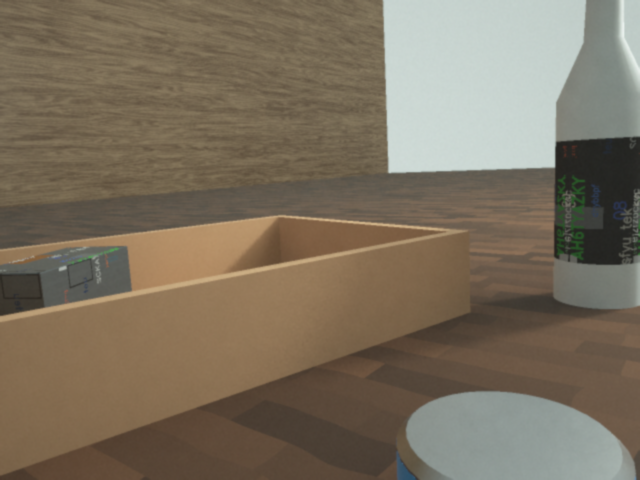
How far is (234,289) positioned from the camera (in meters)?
0.327

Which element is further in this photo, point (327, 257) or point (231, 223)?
point (231, 223)

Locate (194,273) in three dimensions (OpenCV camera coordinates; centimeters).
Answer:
(-14.8, 3.9, 62.1)

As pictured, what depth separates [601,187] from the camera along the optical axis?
0.456m

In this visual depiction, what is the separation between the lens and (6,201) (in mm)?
2639

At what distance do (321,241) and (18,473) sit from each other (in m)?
0.410

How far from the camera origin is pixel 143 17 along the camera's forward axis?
3.185 meters

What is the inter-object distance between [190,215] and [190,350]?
1.376 metres

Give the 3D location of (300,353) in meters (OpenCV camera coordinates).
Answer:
(-0.013, 0.078, 0.363)

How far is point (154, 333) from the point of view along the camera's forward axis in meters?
0.297

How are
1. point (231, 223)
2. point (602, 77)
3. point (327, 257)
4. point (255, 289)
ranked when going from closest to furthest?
1. point (255, 289)
2. point (327, 257)
3. point (602, 77)
4. point (231, 223)

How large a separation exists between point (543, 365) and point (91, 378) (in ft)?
0.921

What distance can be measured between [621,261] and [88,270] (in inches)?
17.94

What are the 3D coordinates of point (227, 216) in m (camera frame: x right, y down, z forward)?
(-0.271, -0.069, 1.543)

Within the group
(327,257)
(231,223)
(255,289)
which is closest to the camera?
(255,289)

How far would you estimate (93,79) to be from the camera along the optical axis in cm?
296.0

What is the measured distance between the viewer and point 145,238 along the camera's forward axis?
58.1 centimetres

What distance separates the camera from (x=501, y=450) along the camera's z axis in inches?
7.55

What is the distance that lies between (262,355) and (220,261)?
0.312m

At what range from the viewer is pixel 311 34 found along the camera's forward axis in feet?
14.500

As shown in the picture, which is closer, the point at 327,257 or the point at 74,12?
the point at 327,257

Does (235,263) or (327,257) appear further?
(235,263)

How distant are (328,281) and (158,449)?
0.513 ft
